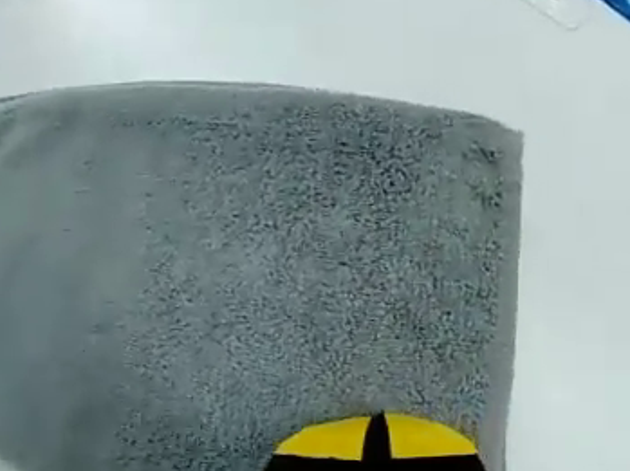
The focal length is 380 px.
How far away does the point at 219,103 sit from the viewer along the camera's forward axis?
0.146 m

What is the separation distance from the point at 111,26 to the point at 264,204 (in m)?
0.207

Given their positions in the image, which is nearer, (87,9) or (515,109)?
(515,109)

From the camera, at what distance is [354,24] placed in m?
0.202

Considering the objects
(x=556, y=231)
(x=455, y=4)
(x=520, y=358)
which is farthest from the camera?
(x=455, y=4)

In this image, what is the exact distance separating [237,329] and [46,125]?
145 millimetres

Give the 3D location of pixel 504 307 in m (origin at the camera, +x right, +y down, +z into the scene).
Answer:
(0.066, 0.025, 0.121)

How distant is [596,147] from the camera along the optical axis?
0.550ft

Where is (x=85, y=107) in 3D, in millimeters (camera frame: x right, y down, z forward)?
(-112, -61, 152)

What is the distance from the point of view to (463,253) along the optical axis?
0.124 m

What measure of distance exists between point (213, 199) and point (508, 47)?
0.655 ft

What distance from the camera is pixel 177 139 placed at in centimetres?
14.2

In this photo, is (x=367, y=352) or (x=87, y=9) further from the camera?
(x=87, y=9)

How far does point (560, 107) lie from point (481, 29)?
0.243 ft

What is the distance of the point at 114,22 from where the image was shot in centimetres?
21.5

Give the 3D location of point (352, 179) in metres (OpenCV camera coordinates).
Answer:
(0.013, -0.020, 0.133)

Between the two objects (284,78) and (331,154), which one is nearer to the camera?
(331,154)

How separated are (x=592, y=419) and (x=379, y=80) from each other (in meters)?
0.188

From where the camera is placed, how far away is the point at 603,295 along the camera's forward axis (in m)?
0.134

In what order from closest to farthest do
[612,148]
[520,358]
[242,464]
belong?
[242,464], [520,358], [612,148]

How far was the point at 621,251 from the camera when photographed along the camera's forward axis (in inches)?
5.60

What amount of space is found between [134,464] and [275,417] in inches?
2.15

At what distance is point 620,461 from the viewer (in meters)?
0.103
